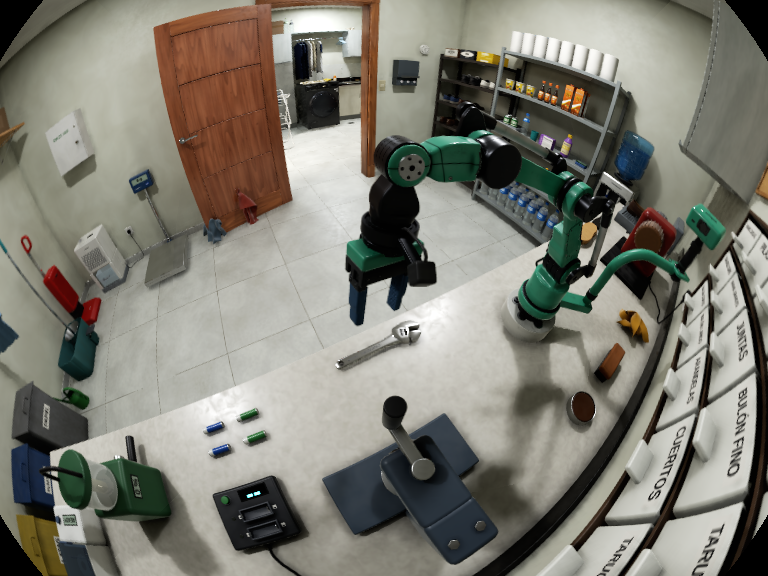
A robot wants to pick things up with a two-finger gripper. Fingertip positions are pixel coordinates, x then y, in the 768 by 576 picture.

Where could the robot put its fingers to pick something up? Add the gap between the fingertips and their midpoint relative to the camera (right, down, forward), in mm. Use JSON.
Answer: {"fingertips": [[55, 460], [57, 491]], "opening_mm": 52, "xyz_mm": [-498, 285, 96]}

